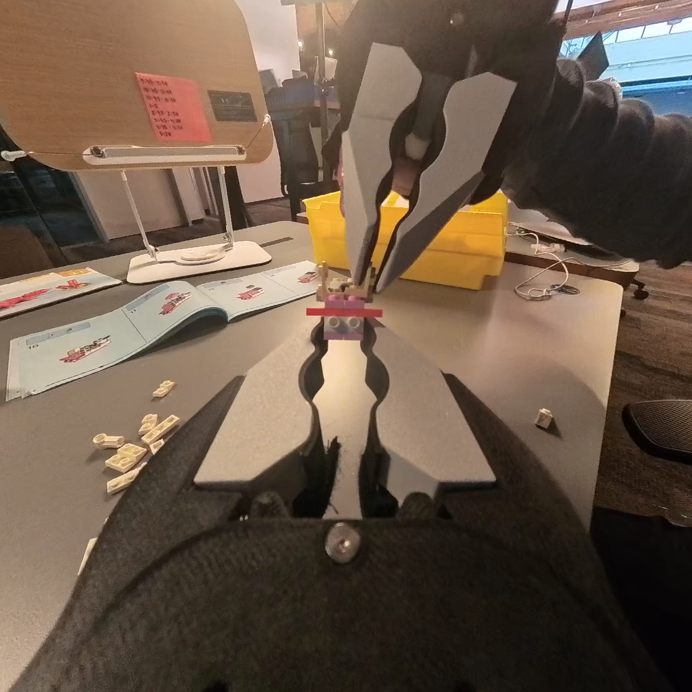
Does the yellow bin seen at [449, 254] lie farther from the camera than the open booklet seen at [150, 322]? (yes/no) yes
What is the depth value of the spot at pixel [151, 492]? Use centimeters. approximately 6.1 centimeters
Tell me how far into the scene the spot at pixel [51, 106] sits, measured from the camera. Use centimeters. approximately 35.2 centimeters
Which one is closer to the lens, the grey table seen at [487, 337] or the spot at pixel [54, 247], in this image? the grey table seen at [487, 337]
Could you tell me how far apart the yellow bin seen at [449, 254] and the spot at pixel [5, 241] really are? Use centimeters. approximately 290.9 centimeters
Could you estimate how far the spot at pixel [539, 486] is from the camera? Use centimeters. approximately 6.3 centimeters
